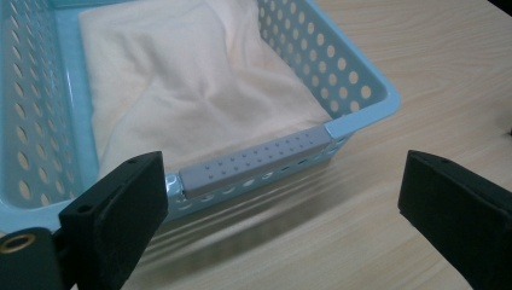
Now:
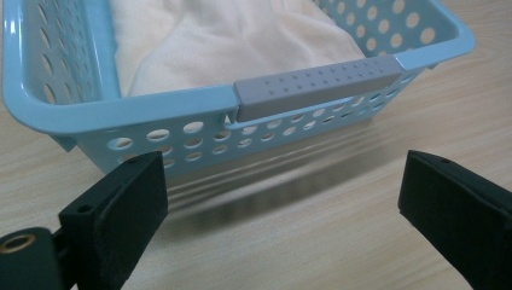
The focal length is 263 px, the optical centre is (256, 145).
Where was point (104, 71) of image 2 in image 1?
[82, 133]
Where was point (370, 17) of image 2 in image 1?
[321, 70]
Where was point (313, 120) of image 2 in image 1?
[269, 172]
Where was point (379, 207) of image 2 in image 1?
[336, 244]
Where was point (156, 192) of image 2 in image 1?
on the gripper
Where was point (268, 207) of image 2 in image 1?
[233, 253]
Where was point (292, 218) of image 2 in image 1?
[255, 262]
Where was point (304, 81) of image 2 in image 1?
[241, 162]
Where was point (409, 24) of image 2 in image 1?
[351, 81]
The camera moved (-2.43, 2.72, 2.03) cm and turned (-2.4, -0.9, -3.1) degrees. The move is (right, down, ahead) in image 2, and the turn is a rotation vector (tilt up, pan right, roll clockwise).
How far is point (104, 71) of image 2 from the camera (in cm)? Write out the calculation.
In image 1: (82, 133)
Lens distortion: small
Corrected for the turn = (82, 133) rotated by (2.4, 0.9, 3.1) degrees = (88, 113)
Disparity in y = 113 − 71 = 42 px
Pixels from centre = 113 − 145 = -32 px
Depth = (focal length × move down − pixels from centre × move ahead) ÷ disparity = (263 × 2.72 − (-32) × 2.03) ÷ 42 = (715.36 − (-64.96)) ÷ 42 = 780.32 ÷ 42 = 18.6 cm
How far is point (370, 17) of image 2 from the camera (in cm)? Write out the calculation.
In image 1: (321, 70)
Lens distortion: small
Corrected for the turn = (321, 70) rotated by (2.4, 0.9, 3.1) degrees = (331, 61)
Disparity in y = 61 − 17 = 44 px
Pixels from centre = 61 − 145 = -84 px
Depth = (focal length × move down − pixels from centre × move ahead) ÷ disparity = (263 × 2.72 − (-84) × 2.03) ÷ 44 = (715.36 − (-170.52)) ÷ 44 = 885.88 ÷ 44 = 20.1 cm
